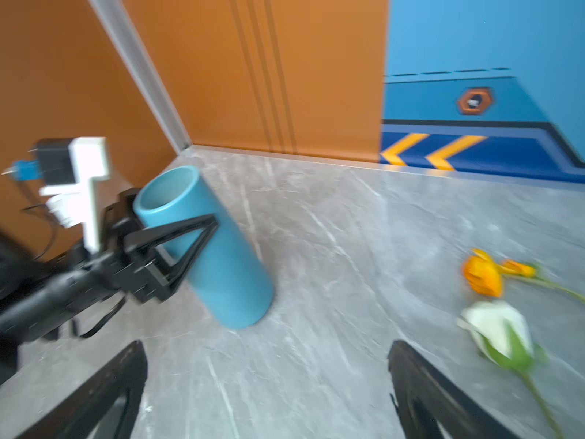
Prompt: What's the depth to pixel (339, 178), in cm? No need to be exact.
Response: Approximately 53 centimetres.

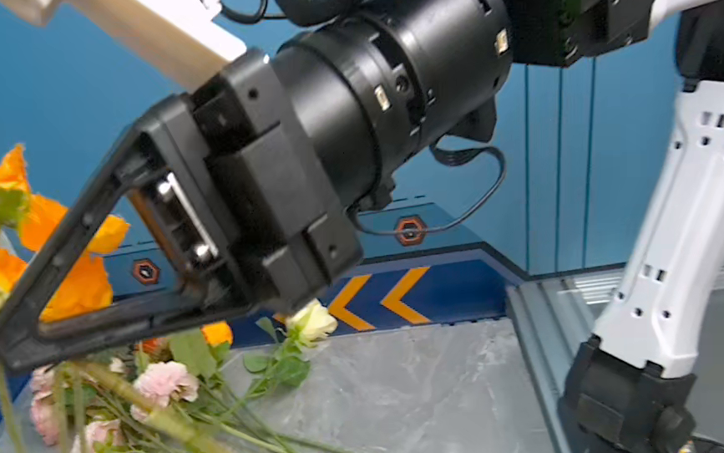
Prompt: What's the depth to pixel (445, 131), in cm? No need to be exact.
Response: Approximately 23 centimetres.

